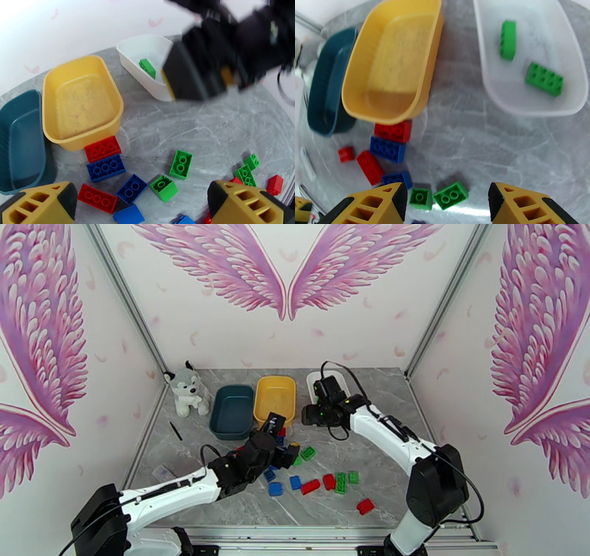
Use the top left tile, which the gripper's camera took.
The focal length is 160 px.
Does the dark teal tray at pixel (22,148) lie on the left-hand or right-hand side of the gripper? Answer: Left, no doubt.
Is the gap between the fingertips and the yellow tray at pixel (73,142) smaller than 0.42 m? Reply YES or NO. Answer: YES.
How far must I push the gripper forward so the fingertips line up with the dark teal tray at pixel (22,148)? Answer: Roughly 15.3 cm.
